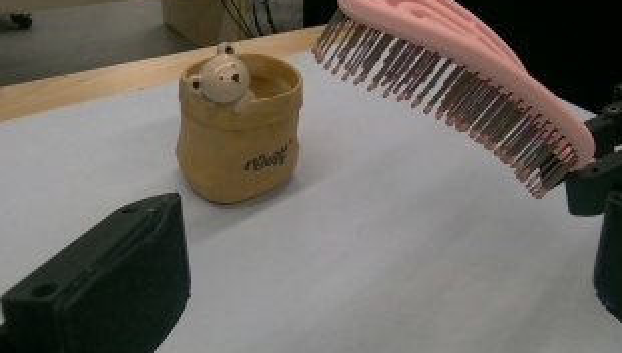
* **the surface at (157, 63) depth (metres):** 0.499
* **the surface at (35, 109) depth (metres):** 0.399
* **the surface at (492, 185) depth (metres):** 0.355
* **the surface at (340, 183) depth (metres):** 0.336
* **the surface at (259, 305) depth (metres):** 0.245
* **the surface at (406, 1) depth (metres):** 0.150
